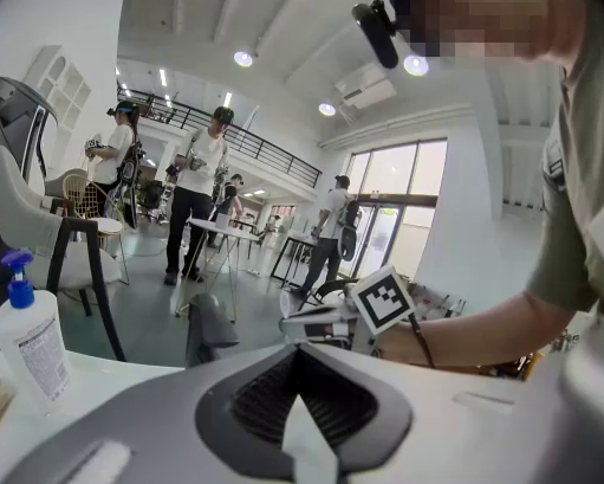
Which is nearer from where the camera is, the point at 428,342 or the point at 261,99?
the point at 428,342

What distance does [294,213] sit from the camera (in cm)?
663.4

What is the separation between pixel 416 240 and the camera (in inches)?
145.93

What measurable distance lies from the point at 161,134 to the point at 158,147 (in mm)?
725

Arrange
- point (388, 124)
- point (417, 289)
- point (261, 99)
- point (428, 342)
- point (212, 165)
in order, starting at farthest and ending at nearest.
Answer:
point (261, 99) → point (388, 124) → point (417, 289) → point (212, 165) → point (428, 342)

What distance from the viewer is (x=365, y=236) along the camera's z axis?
15.971 feet

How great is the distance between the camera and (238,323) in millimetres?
1216

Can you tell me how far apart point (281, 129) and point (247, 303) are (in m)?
6.081

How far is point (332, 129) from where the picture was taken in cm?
627.7

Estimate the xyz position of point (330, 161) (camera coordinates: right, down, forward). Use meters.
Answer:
(1.068, -3.017, 6.444)

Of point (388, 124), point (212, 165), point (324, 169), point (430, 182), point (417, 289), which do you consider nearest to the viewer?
point (212, 165)

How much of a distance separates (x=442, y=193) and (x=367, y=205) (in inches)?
86.71

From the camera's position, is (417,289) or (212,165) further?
(417,289)

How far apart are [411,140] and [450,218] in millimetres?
2602

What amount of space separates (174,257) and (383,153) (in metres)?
5.895

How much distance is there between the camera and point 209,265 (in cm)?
225.1

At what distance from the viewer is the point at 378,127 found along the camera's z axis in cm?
445.0

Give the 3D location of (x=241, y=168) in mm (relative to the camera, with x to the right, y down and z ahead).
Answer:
(-1799, -2254, 5102)

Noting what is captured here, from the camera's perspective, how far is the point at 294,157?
6.034 metres

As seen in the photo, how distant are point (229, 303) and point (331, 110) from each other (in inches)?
228.84

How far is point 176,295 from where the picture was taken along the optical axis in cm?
122.3

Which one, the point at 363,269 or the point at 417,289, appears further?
the point at 363,269

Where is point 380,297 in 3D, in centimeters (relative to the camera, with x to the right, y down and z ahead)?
(9.8, 6.8, 20.6)
